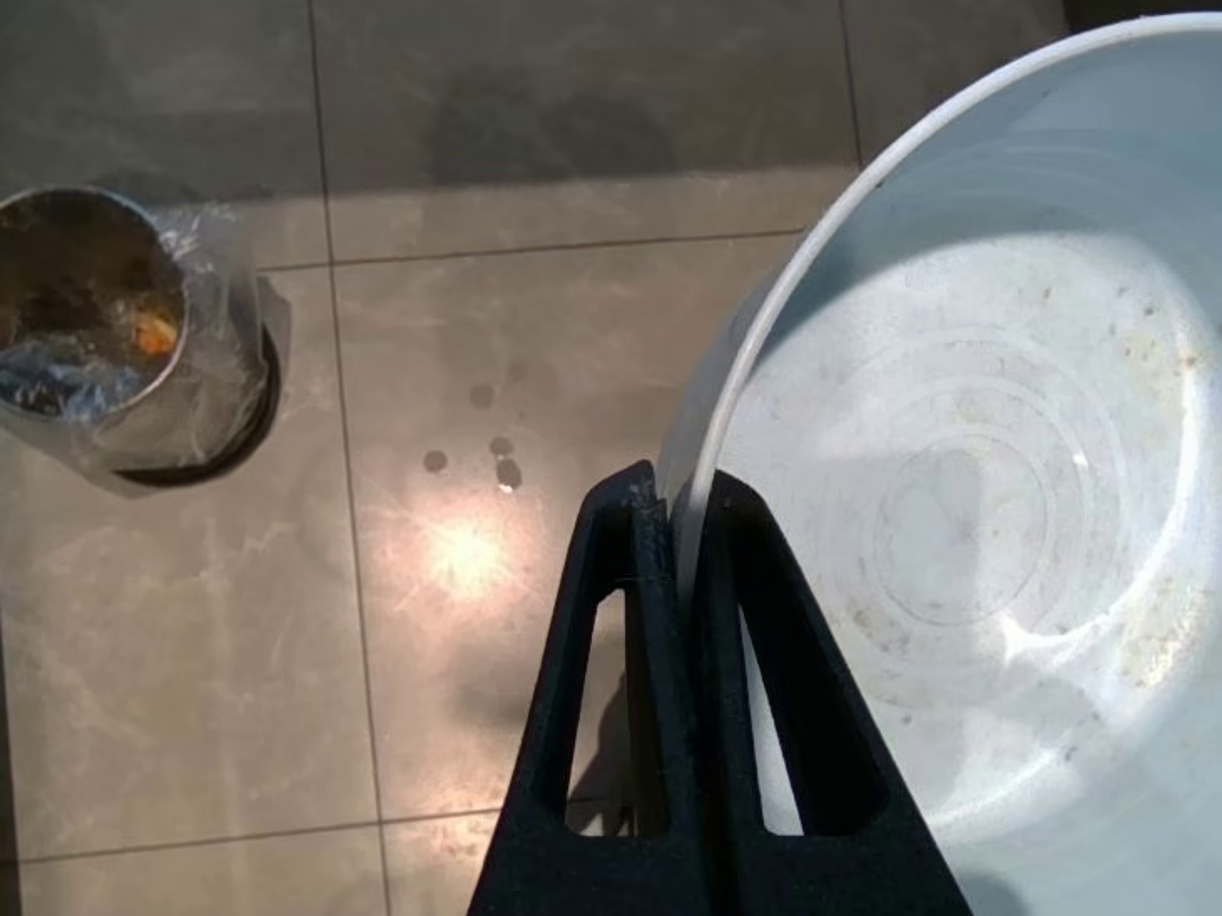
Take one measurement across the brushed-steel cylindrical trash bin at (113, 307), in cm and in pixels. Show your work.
Real size ≈ 22.8 cm
Edges: (88, 471), (130, 201)
Apparent size = sqrt((130 - 88)^2 + (471 - 201)^2) = 273 px
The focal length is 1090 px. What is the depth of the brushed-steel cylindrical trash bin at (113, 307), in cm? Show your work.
Depth = focal length * real size / apparent size = 1090 * 22.8 / 273 = 91.0 cm
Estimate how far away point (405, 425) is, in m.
1.157
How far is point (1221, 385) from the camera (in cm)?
14.4
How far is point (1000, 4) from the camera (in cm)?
124.0
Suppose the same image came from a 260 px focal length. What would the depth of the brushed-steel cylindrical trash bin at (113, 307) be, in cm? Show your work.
Depth = focal length * real size / apparent size = 260 * 22.8 / 273 = 21.7 cm
